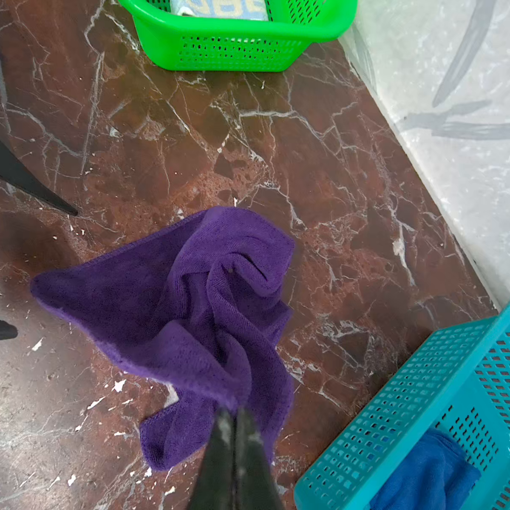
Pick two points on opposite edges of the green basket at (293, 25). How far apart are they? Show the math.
Real size ≈ 21.1 cm
Edges: (138, 35), (339, 35)
Size in the image = 339 - 138 = 201 px
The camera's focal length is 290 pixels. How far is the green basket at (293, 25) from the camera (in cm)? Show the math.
Distance from the camera = focal length * real size / size in the image = 290 * 21.1 / 201 = 30.4 cm
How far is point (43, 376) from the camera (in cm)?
26.8
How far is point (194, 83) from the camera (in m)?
0.355
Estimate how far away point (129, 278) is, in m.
0.285
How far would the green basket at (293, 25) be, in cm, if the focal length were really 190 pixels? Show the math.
Distance from the camera = focal length * real size / size in the image = 190 * 21.1 / 201 = 19.9 cm
